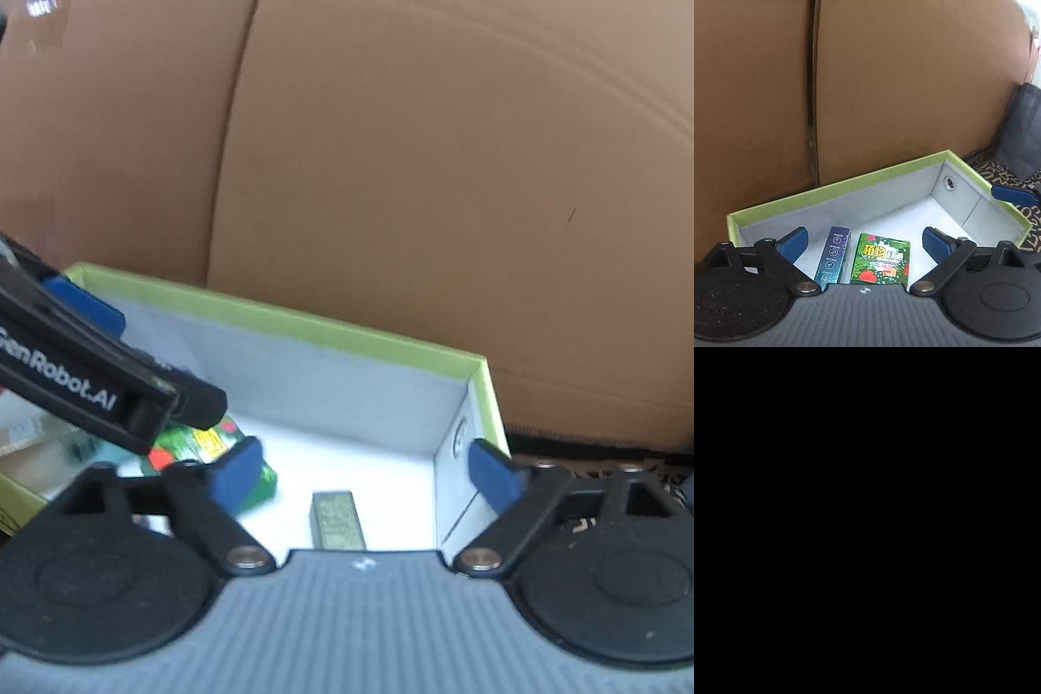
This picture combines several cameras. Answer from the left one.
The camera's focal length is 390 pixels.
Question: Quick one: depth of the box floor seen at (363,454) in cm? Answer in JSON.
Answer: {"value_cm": 25.2}

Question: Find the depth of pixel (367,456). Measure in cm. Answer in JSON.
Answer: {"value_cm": 25.1}

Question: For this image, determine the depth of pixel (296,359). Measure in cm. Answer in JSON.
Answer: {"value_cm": 22.7}

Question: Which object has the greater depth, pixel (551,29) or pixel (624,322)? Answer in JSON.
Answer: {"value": "pixel (624,322)"}

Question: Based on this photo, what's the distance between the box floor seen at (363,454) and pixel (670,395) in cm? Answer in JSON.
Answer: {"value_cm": 28.9}

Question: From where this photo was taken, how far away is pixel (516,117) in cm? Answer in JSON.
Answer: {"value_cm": 17.7}

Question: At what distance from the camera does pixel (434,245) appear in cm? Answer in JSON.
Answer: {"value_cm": 21.9}

